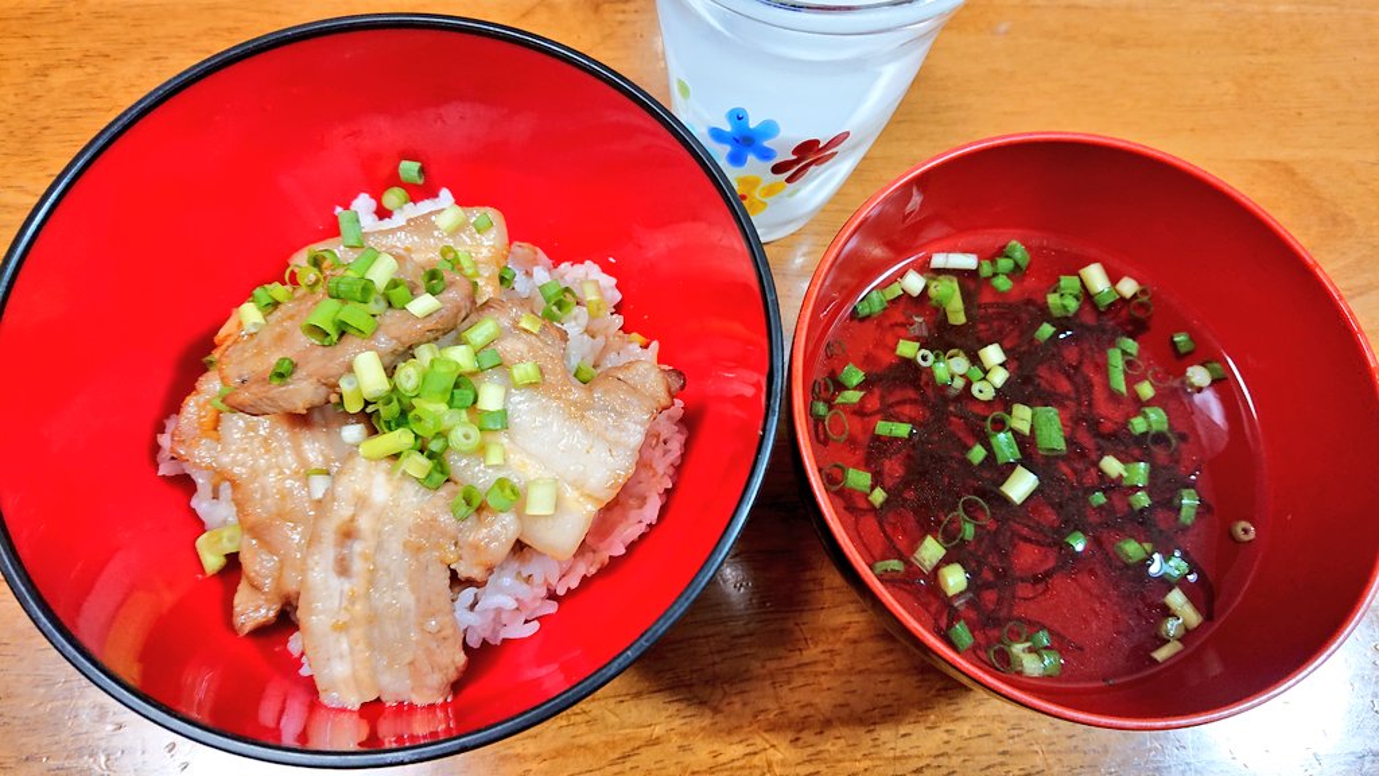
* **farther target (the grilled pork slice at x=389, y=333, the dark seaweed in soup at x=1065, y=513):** The dark seaweed in soup.
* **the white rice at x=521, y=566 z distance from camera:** 17.8 centimetres.
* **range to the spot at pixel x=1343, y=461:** 18.8 centimetres.
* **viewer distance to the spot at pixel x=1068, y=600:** 18.6 centimetres.
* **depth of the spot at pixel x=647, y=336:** 20.2 centimetres.
